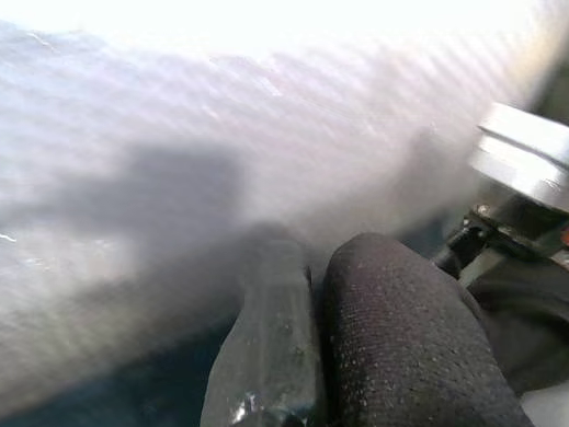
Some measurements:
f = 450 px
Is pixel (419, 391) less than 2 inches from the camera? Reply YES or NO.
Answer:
NO
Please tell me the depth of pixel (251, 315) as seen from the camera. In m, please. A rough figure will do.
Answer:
Depth: 0.07 meters.
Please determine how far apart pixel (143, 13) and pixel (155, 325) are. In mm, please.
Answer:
The distance is about 148 millimeters.
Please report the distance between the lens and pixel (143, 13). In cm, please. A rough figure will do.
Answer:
It's 14 centimeters away.
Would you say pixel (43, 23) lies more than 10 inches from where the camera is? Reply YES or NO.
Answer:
NO
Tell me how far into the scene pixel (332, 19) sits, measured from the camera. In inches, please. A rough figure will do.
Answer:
Roughly 7 inches.
